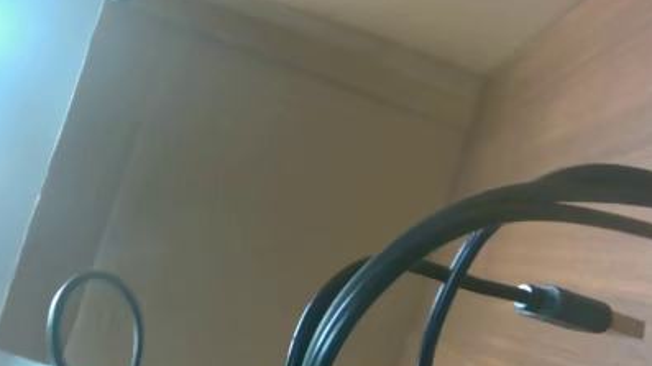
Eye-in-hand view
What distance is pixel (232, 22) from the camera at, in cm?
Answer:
101.2 cm
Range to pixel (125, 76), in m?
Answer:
1.003 m
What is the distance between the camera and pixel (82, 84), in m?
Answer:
1.001 m
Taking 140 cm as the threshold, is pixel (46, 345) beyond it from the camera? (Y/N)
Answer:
N
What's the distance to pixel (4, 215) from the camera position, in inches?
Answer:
88.0 in
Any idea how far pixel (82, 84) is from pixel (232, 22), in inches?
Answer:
12.2 in
